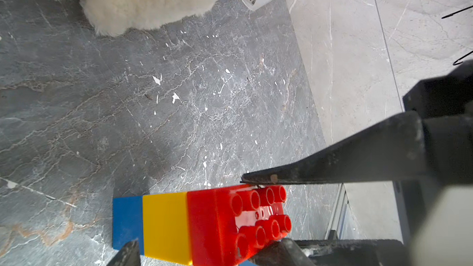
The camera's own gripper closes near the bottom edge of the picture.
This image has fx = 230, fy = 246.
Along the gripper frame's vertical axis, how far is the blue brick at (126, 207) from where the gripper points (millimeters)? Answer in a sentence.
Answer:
The up/down offset of the blue brick at (126, 207) from the tool axis, in gripper coordinates, is 24 millimeters down.
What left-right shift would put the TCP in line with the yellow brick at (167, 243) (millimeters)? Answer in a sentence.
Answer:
Lining my fingers up with the yellow brick at (167, 243) takes a sideways move of 22 millimeters to the left.
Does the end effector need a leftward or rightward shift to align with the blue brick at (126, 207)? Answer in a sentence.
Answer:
The blue brick at (126, 207) is positioned to the gripper's left.
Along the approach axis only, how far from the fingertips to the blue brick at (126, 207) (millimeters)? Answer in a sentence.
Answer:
The fingertips would come level with the blue brick at (126, 207) after a forward move of 50 millimeters.
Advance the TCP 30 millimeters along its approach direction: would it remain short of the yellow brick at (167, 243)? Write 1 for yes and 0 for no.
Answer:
0
